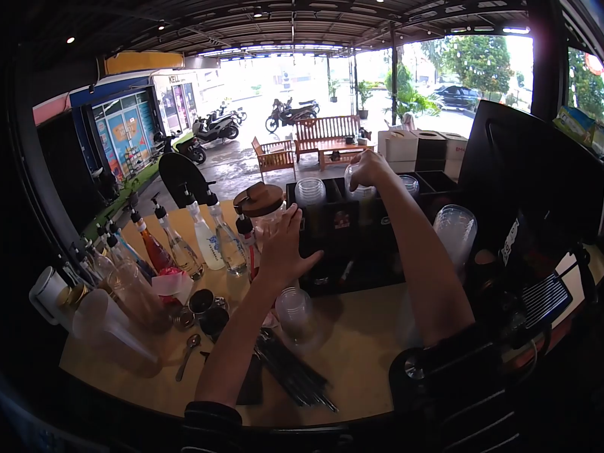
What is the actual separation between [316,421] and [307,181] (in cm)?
47.7

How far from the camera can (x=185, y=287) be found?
22.70 inches

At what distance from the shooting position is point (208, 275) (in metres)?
0.655

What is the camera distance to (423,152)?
137.2cm

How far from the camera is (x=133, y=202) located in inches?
162.53

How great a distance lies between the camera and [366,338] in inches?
17.72

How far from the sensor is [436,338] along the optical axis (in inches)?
7.38

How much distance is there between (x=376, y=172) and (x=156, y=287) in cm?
59.8

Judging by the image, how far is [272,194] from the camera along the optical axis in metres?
0.547

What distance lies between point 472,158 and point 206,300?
2.319 ft

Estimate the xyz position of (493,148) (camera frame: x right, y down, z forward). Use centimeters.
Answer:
(38.8, -16.5, 33.6)

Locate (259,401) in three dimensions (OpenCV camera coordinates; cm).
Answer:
(-9.1, 34.5, 35.9)

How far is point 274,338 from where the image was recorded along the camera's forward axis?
0.462 meters

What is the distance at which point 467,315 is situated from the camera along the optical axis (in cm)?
17.3

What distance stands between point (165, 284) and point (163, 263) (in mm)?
109

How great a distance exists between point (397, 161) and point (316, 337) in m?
0.619

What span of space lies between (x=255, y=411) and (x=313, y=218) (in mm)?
422

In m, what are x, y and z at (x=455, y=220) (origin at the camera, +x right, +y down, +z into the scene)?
(0.207, -0.009, 0.264)
